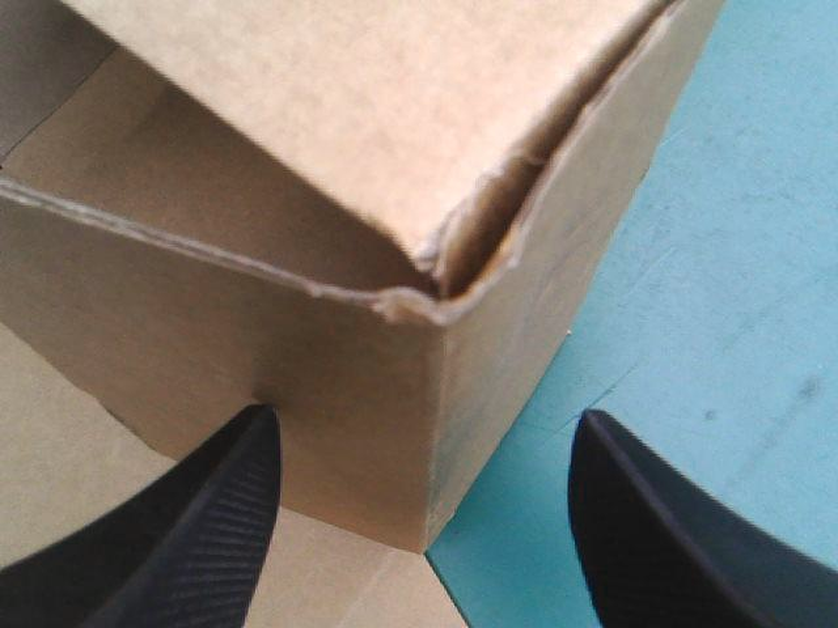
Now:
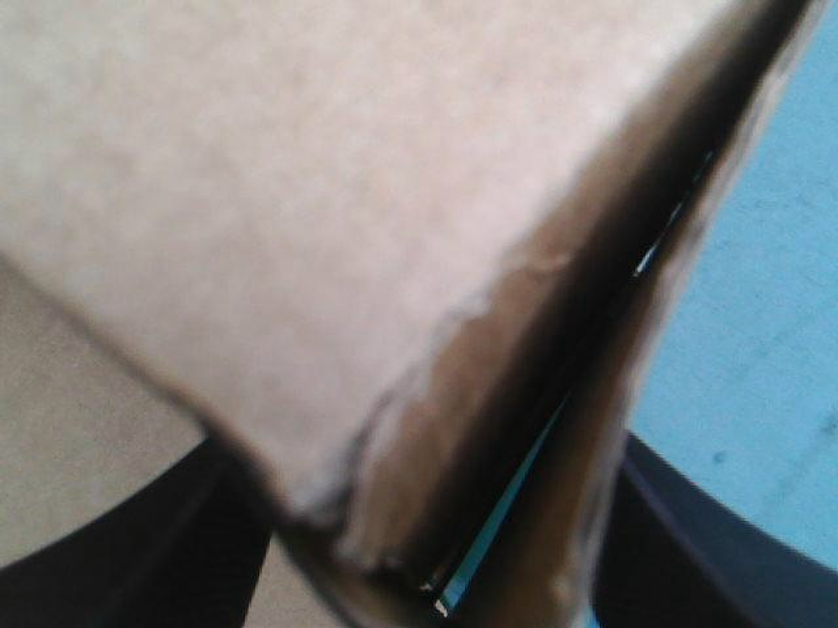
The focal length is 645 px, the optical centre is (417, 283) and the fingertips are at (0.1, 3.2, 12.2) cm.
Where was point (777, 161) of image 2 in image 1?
[762, 160]
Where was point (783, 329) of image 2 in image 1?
[767, 304]
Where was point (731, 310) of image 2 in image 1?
[721, 289]
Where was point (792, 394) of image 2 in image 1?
[774, 361]
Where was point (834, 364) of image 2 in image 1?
[811, 335]
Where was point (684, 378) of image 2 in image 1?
[680, 346]
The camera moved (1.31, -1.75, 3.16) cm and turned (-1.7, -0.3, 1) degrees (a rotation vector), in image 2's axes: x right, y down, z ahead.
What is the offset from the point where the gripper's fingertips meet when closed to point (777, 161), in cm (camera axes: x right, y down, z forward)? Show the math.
Match in image 1: (762, 160)
Lens distortion: small
With the camera's turn undone = (762, 160) rotated by (1.7, 0.3, -1) degrees = (766, 134)
Shift in y = 134 - 161 = -27 px
Pixels from centre = 134 - 283 = -149 px
Depth = (focal length * move down - pixels from centre * move ahead) / shift = (645 * (-1.75) - (-149) * 3.16) / (-27) = (-1128.75 - (-470.84)) / (-27) = -657.91 / (-27) = 24.4 cm
Right of the camera: about 13.4 cm
Down from the camera: about -4.6 cm
Offset = (right, down, depth) - fingertips = (13.4, -4.6, 24.4) - (0.1, 3.2, 12.2) = (13.3, -7.8, 12.2) cm
Between the fingers? no
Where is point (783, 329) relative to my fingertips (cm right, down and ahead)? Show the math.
Match in image 1: (767, 304)
Lens distortion: small
With the camera's turn undone = (767, 304) rotated by (1.7, 0.3, -1) degrees = (771, 279)
Shift in y = 279 - 329 = -50 px
Pixels from centre = 279 - 283 = -4 px
Depth = (focal length * move down - pixels from centre * move ahead) / shift = (645 * (-1.75) - (-4) * 3.16) / (-50) = (-1128.75 - (-12.64)) / (-50) = -1116.11 / (-50) = 22.3 cm
Right of the camera = (x - centre x) * depth / focal length = (783 - 417) * 22.3 / 645 = 12.7 cm
Down from the camera = (y - centre y) * depth / focal length = (329 - 283) * 22.3 / 645 = 1.6 cm
Offset = (right, down, depth) - fingertips = (12.7, 1.6, 22.3) - (0.1, 3.2, 12.2) = (12.6, -1.6, 10.1) cm
Between the fingers? no
